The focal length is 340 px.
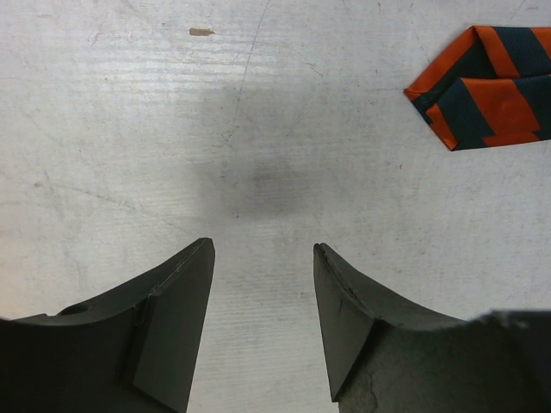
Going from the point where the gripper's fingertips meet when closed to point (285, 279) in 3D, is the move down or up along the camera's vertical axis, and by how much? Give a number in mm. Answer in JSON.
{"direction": "down", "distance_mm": 29}

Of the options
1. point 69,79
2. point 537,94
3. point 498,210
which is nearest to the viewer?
point 69,79

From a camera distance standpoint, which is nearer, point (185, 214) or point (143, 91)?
point (143, 91)

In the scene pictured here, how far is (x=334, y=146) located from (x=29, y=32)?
169 millimetres

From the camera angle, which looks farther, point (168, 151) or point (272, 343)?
point (272, 343)

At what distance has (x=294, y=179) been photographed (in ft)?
0.675

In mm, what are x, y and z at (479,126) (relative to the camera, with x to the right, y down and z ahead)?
(123, -50, 200)

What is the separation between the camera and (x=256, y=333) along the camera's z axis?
0.780 feet

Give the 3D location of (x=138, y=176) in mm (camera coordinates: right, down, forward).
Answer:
(-78, -19, 194)

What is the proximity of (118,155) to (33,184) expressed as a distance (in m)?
0.051

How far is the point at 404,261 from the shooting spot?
233 mm

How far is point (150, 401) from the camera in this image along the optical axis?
81 millimetres

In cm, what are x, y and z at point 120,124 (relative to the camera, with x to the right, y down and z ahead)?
(-8.3, -4.7, 18.4)

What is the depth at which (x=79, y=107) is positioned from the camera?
0.179 metres

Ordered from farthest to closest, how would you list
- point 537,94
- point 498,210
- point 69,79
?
point 498,210 → point 537,94 → point 69,79

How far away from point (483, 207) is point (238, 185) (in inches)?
6.53

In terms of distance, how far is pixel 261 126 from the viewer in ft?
0.634

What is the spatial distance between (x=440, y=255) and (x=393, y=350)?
20.8 cm

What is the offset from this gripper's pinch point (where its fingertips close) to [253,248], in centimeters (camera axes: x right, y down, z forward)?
(-0.8, 0.7, 6.7)

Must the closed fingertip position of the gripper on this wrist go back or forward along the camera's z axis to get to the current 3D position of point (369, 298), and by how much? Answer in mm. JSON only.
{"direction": "back", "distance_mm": 65}

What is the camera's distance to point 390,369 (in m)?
0.056

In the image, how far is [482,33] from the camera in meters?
0.183

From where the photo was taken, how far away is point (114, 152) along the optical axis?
188 millimetres

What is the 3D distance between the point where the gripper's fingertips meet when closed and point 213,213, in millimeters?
67

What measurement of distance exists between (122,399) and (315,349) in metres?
0.199

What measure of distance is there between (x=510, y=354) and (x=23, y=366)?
5.7 cm
